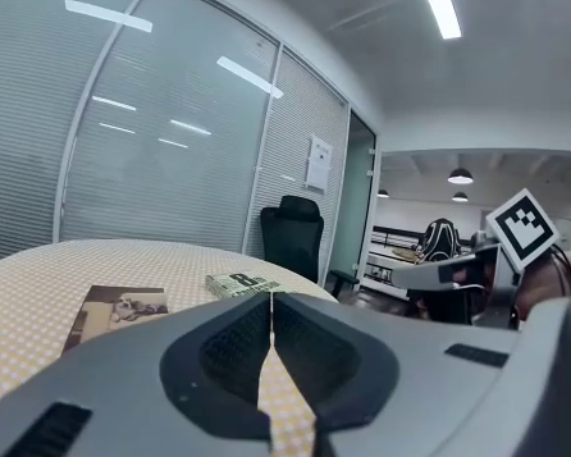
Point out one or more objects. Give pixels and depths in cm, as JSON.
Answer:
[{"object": "green book", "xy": [243, 286], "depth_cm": 51.9}, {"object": "brown book", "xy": [115, 314], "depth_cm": 25.4}]

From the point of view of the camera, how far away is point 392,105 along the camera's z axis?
256.3cm

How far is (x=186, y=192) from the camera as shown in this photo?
0.977 m

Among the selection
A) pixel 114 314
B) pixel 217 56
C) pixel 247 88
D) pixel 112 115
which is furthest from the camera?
pixel 247 88

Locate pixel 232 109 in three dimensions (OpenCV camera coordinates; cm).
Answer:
(-33.0, -75.5, 105.1)

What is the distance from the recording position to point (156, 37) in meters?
0.615

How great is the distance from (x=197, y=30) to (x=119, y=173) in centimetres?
101.3

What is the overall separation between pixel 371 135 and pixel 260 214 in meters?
2.325

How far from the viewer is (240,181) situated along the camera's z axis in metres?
1.200

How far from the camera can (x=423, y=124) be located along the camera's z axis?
2300 millimetres

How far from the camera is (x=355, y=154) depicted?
2704 millimetres

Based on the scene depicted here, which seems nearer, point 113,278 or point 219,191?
point 113,278

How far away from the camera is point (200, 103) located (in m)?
0.905

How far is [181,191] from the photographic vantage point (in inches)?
37.64

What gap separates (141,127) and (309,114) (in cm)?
134.1

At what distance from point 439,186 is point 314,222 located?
4.394 metres

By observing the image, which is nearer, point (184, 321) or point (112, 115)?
point (184, 321)

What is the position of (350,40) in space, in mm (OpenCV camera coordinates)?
(850, -2199, 1632)
